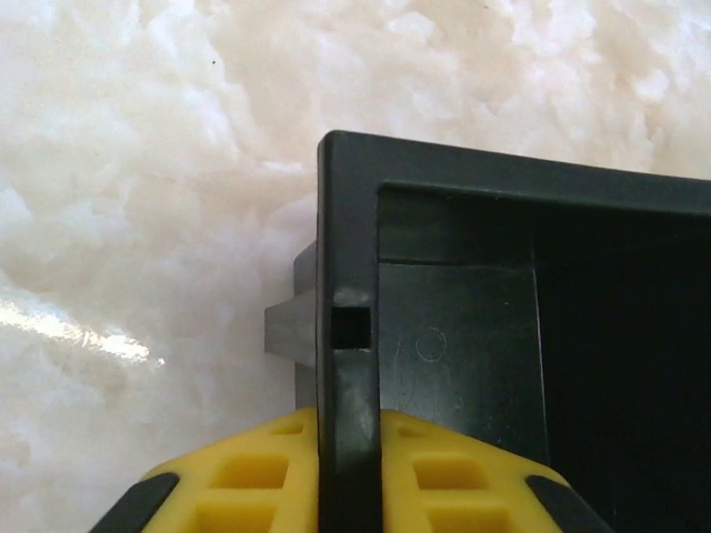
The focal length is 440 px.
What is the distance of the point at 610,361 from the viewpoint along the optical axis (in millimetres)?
148

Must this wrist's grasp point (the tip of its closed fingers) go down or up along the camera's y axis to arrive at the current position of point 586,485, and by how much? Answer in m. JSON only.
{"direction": "down", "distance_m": 0.044}

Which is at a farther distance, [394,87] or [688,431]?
[394,87]

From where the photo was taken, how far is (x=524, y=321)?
0.174m

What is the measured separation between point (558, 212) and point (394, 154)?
0.041 m

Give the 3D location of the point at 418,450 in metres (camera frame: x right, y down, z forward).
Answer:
(0.012, 0.030, 0.071)

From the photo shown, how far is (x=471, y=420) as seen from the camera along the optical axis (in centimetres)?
16.2

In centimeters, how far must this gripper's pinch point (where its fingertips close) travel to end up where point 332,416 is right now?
2.7

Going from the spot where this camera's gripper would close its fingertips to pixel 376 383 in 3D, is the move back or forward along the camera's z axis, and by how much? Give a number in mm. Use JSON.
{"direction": "back", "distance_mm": 22}

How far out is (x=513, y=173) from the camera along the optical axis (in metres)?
0.084

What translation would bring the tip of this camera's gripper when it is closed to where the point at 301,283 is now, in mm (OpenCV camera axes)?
(-16, -30, 47)

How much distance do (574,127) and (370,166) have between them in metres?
0.167

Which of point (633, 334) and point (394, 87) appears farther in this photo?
point (394, 87)

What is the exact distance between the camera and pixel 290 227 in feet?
0.502

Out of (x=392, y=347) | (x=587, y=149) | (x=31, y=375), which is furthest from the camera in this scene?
(x=587, y=149)

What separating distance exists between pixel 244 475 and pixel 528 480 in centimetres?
4.5

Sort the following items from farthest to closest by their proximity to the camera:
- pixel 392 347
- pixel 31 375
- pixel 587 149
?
pixel 587 149
pixel 392 347
pixel 31 375

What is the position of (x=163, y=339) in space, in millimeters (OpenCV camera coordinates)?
(-57, 22, 136)

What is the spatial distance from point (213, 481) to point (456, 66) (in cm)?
18.1

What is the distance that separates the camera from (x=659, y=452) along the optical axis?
0.133m

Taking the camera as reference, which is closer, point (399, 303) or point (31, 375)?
point (31, 375)

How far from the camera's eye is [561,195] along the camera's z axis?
87 millimetres

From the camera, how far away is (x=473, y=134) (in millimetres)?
182

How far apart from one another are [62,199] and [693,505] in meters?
0.207

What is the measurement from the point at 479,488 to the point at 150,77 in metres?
0.153

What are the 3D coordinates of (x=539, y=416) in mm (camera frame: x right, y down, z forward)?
(76, 58, 172)

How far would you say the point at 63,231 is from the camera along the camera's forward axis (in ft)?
0.432
